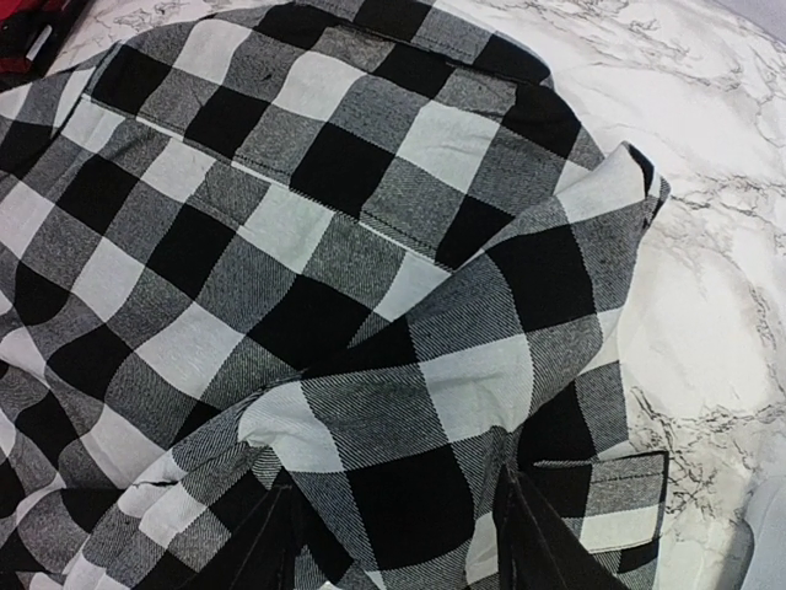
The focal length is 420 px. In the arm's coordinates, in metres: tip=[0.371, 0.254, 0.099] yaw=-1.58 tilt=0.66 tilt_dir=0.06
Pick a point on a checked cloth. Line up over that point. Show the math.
Checked cloth: at (308, 221)
Where the gripper would land: (393, 469)
Gap right in the picture ≈ -0.039 m
Gap up in the picture ≈ 0.104 m
Picture right, in the arm's axes = (cos(yaw), sin(yaw)) = (cos(-1.58), sin(-1.58)) = (-0.009, -1.000)
Picture up, in the arm's axes = (-sin(yaw), cos(yaw)) = (1.000, -0.009)
Move = gap right · picture right + gap up · picture up = -0.039 · (-0.009, -1.000) + 0.104 · (1.000, -0.009) = (0.104, 0.038) m
New position = tip + move = (0.371, 0.254) + (0.104, 0.038) = (0.475, 0.292) m
Distance to move = √(0.104² + 0.038²) = 0.111 m
Lined up to begin with (within 0.02 m)? 0.111 ≥ 0.02, so no
